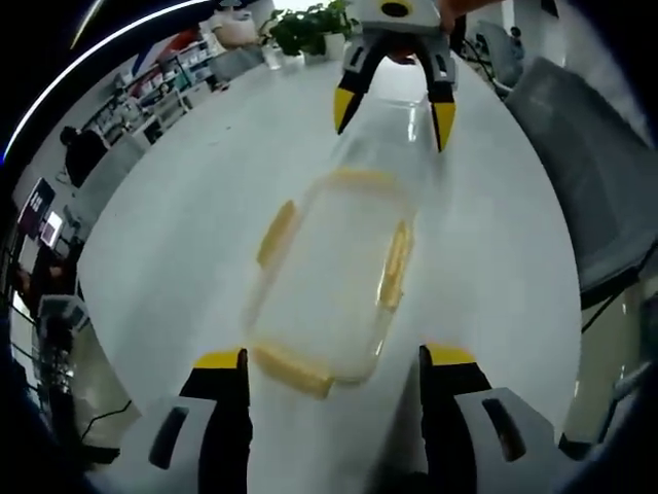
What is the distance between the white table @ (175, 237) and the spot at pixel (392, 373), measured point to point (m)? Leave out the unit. 0.303
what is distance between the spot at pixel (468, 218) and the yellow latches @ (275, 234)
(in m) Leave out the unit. 0.187
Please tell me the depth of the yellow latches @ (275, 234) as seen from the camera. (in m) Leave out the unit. 0.208
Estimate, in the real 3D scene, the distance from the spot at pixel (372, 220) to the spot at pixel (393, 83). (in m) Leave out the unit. 0.398
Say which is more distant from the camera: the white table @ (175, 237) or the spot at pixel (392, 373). white table @ (175, 237)
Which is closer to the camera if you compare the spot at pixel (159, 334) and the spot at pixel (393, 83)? spot at pixel (159, 334)
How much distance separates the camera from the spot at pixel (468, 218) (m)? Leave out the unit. 0.177
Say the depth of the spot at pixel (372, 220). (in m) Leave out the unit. 0.195
